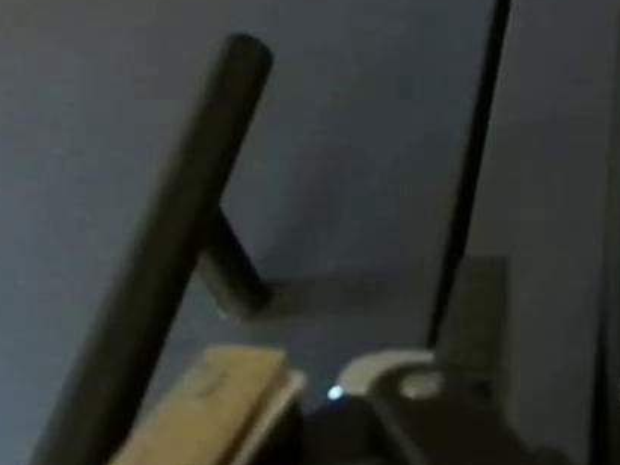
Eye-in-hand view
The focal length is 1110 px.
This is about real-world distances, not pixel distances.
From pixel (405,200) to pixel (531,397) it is 6cm.
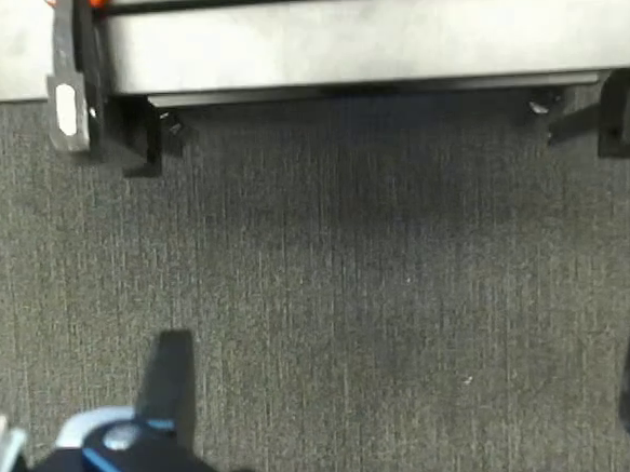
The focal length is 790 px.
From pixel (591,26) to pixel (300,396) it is 88cm.
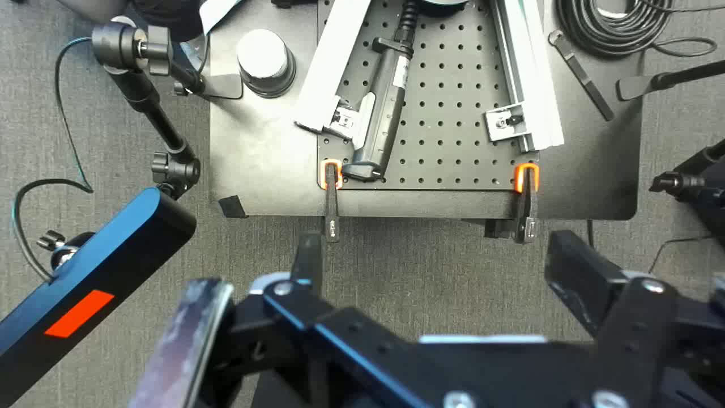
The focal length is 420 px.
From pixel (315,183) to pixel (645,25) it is 50cm.
